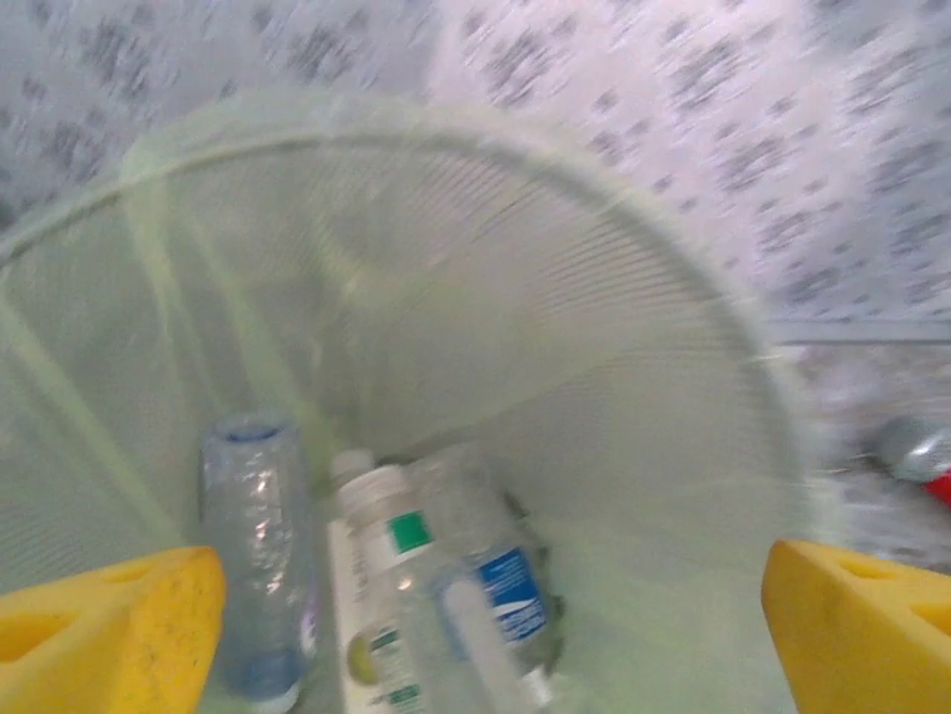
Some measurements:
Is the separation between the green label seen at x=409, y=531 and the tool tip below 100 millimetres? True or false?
false
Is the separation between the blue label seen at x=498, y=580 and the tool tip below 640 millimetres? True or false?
true
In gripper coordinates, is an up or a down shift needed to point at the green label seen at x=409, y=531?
down
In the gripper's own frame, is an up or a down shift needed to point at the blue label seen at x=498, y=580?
down
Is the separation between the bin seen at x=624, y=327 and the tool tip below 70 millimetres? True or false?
false
